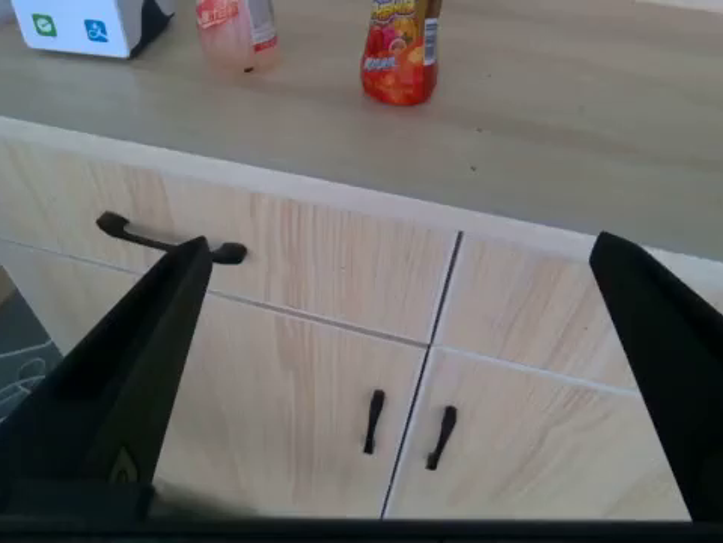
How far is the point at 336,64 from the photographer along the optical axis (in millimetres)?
458

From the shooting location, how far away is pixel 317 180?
34.0 centimetres

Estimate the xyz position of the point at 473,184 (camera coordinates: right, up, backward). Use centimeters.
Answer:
(7.8, 6.1, -34.5)

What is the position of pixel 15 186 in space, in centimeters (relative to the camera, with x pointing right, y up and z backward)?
(-29.6, 7.3, -42.5)

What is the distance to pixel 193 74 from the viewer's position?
43.1 centimetres

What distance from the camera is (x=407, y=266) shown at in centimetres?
38.2

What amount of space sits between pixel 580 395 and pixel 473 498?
0.948 feet

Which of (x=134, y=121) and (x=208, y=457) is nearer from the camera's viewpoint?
(x=134, y=121)

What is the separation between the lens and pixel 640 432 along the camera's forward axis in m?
0.49

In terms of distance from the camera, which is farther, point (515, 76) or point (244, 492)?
point (244, 492)

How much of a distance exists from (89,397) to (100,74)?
1.431 ft

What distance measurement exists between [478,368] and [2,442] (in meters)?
0.43

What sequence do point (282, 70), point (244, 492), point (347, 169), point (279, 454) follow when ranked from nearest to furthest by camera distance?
1. point (347, 169)
2. point (282, 70)
3. point (279, 454)
4. point (244, 492)

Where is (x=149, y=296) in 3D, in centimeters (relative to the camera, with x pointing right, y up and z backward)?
(-4.0, -0.5, -9.4)

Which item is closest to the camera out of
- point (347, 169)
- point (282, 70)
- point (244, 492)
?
point (347, 169)

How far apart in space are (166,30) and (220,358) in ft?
1.12

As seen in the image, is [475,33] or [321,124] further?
[475,33]

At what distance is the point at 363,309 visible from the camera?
0.43 meters

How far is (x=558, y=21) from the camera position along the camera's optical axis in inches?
21.89

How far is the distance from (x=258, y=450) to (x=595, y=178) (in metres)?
0.60

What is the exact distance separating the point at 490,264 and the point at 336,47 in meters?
0.27

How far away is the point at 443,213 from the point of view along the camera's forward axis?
12.99 inches

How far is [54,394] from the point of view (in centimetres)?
7.3
